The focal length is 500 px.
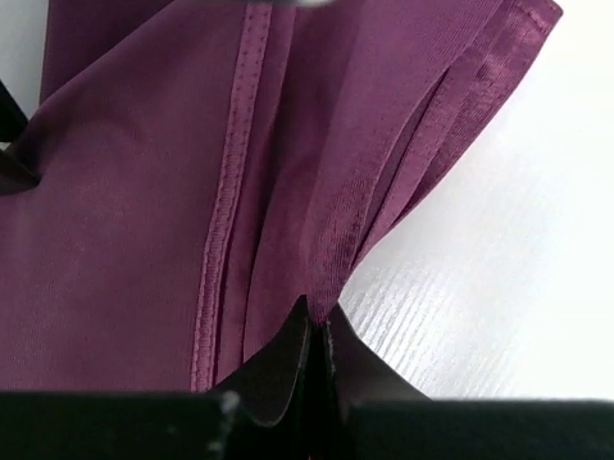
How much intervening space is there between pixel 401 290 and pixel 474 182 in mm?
48

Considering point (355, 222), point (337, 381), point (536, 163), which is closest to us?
point (337, 381)

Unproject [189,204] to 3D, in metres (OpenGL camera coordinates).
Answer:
(-0.038, 0.008, -0.164)

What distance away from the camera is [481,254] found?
7.24 inches

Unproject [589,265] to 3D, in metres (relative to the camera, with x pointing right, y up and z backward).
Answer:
(0.109, -0.014, -0.189)

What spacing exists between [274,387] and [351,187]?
0.071 metres

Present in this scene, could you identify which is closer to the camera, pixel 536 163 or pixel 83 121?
pixel 83 121

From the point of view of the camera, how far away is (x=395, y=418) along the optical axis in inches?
1.26

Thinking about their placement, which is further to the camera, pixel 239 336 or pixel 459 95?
pixel 239 336

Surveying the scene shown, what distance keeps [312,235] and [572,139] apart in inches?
4.45

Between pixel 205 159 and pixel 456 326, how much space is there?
10.8cm

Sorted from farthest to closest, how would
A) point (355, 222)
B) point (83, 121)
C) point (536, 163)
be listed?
point (536, 163) → point (83, 121) → point (355, 222)

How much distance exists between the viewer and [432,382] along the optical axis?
0.604 feet

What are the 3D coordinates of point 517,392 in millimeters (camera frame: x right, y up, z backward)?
(81, -63, -188)

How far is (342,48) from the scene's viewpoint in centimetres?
15.0

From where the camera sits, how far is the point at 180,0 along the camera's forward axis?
16.1 cm

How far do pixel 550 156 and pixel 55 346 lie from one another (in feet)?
0.608

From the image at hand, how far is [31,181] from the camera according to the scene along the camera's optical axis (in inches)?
6.00

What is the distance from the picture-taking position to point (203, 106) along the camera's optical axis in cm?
16.2

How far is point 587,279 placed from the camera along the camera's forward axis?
0.622 ft

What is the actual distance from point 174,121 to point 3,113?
0.047 m

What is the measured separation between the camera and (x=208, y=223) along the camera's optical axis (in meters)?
0.165

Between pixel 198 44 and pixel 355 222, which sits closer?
pixel 355 222
